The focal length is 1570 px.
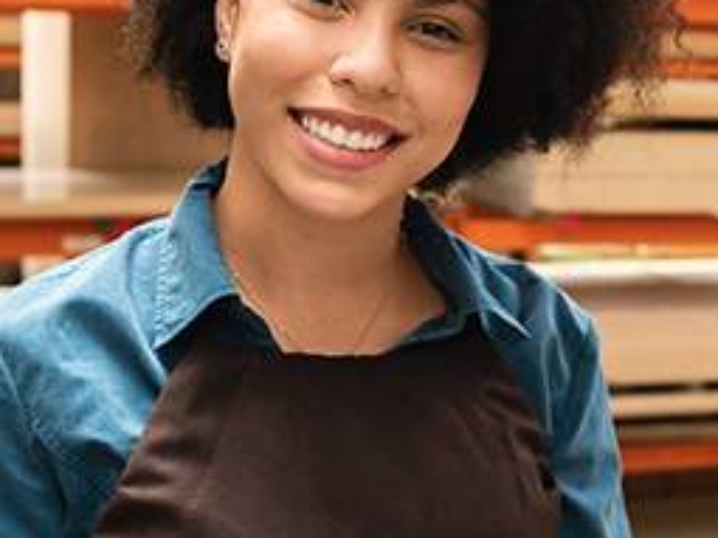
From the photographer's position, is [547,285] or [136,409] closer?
[136,409]

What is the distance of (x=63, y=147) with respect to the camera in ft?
16.6

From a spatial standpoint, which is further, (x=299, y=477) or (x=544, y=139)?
(x=544, y=139)

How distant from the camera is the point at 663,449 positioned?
4647 mm

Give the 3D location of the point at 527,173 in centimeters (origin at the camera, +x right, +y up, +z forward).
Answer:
(48, 27, 440)

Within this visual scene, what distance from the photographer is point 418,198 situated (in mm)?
1750

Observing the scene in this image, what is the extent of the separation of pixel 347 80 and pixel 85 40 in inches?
138

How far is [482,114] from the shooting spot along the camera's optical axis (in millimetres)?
1795

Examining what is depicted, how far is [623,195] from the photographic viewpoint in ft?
14.6

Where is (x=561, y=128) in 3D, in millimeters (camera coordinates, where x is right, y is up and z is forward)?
(240, 167, 1839)

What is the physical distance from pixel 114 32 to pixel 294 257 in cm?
329

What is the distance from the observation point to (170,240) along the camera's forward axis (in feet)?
5.02

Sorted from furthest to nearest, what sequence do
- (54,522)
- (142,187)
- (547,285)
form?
(142,187) → (547,285) → (54,522)

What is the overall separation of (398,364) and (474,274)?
14 cm

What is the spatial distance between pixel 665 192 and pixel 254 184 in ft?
10.1

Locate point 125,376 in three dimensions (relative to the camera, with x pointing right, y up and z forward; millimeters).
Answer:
(-206, -95, 1433)

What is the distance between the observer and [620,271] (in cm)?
541

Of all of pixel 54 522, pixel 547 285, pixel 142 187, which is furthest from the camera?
pixel 142 187

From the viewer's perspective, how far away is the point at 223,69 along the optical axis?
1827 mm

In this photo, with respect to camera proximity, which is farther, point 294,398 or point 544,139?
point 544,139

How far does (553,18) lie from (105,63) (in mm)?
3395

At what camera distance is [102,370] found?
142 cm

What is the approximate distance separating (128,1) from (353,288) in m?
0.53
